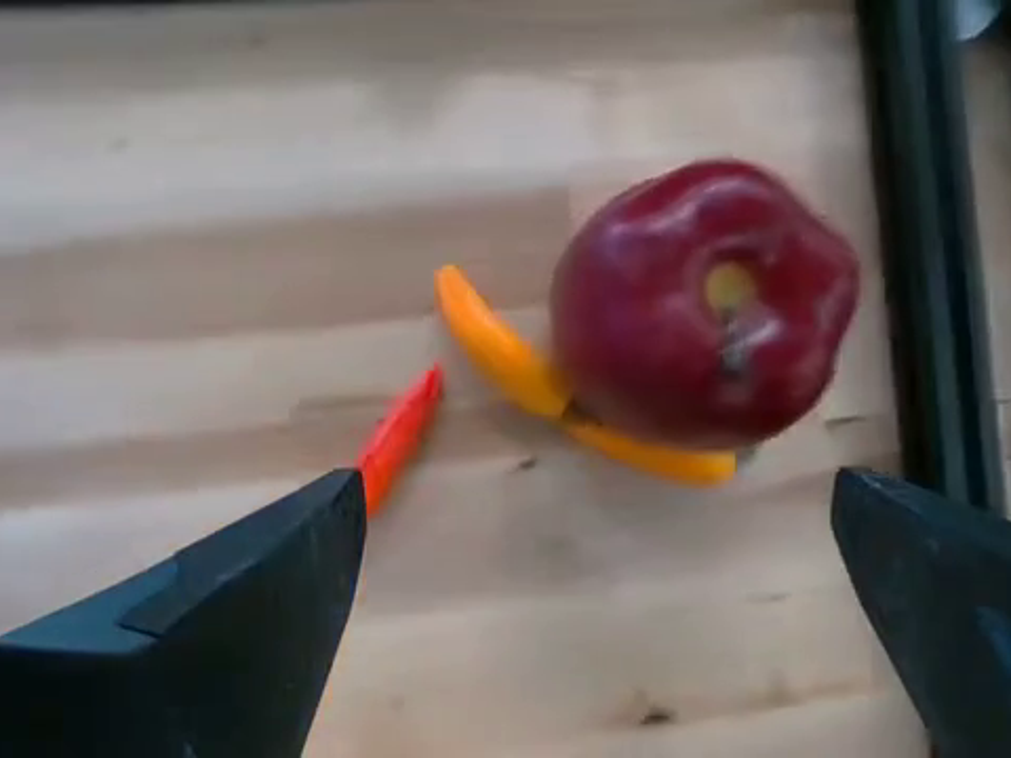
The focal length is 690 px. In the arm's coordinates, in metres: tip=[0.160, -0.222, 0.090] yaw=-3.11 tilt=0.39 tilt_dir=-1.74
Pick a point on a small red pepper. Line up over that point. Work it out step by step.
Small red pepper: pixel (397, 439)
Spot straight below the gripper: (556, 450)
Offset right in the picture ≈ -0.047 m
Offset up in the picture ≈ 0.003 m
Picture right, in the arm's axes = (cos(yaw), sin(yaw)) = (cos(-3.11), sin(-3.11)) = (-1.000, -0.032)
Picture up, in the arm's axes = (-sin(yaw), cos(yaw)) = (0.032, -1.000)
Move = offset right * picture right + offset up * picture up = -0.047 * (-1.000, -0.032) + 0.003 * (0.032, -1.000) = (0.047, -0.001) m
Goal = tip + move = (0.160, -0.222) + (0.047, -0.001) = (0.207, -0.223) m
Distance to move = sqrt(0.047^2 + (-0.001)^2) = 0.047 m
Lined up before the move (within 0.02 m)? 0.047 >= 0.02, so no
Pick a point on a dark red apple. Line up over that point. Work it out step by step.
Dark red apple: pixel (706, 300)
Spot straight below the gripper: (556, 450)
Offset right in the picture ≈ 0.023 m
Offset up in the picture ≈ 0.035 m
Picture right, in the arm's axes = (cos(yaw), sin(yaw)) = (cos(-3.11), sin(-3.11)) = (-1.000, -0.032)
Picture up, in the arm's axes = (-sin(yaw), cos(yaw)) = (0.032, -1.000)
Move = offset right * picture right + offset up * picture up = 0.023 * (-1.000, -0.032) + 0.035 * (0.032, -1.000) = (-0.022, -0.036) m
Goal = tip + move = (0.160, -0.222) + (-0.022, -0.036) = (0.138, -0.258) m
Distance to move = sqrt((-0.022)^2 + (-0.036)^2) = 0.042 m
Lined up before the move (within 0.02 m)? 0.042 >= 0.02, so no
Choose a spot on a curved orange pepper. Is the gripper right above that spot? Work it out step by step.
Curved orange pepper: pixel (533, 384)
Spot straight below the gripper: (556, 450)
Offset right in the picture ≈ -0.007 m
Offset up in the picture ≈ 0.019 m
Picture right, in the arm's axes = (cos(yaw), sin(yaw)) = (cos(-3.11), sin(-3.11)) = (-1.000, -0.032)
Picture up, in the arm's axes = (-sin(yaw), cos(yaw)) = (0.032, -1.000)
Move = offset right * picture right + offset up * picture up = -0.007 * (-1.000, -0.032) + 0.019 * (0.032, -1.000) = (0.008, -0.019) m
Goal = tip + move = (0.160, -0.222) + (0.008, -0.019) = (0.168, -0.241) m
Distance to move = sqrt(0.008^2 + (-0.019)^2) = 0.021 m
Lined up (within 0.02 m)? 0.021 >= 0.02, so no
